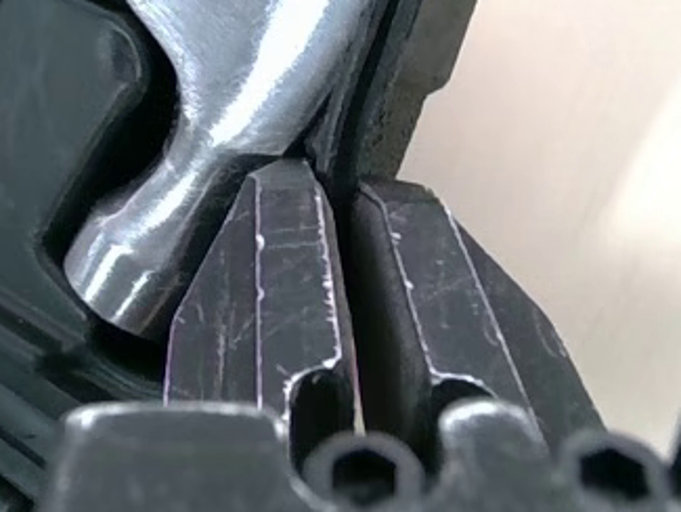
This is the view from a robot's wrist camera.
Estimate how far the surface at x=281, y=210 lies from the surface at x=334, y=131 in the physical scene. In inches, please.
0.6 in.
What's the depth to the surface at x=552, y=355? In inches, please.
2.5 in.
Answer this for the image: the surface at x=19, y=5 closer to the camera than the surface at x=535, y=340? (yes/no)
No.
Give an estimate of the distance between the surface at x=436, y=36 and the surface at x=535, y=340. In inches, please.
1.6 in.
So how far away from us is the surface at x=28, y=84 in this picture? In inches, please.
3.9 in.
